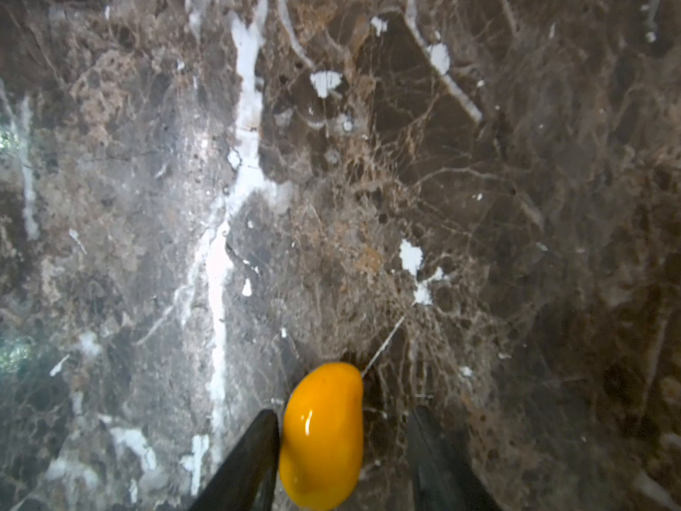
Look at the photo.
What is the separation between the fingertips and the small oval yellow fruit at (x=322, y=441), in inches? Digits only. 0.4
